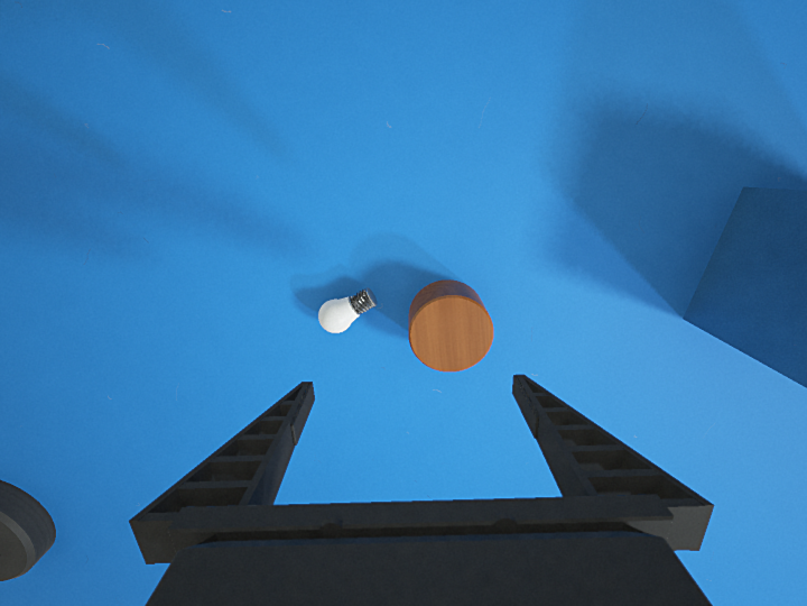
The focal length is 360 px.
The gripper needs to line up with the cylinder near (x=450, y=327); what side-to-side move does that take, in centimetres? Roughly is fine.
Right: 2cm
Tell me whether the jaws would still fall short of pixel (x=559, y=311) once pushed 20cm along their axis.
Nope
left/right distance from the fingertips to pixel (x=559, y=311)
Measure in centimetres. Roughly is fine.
Right: 9cm
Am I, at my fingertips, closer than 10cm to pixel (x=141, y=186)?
Nope
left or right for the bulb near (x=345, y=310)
Left
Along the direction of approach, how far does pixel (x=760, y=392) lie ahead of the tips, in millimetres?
80mm
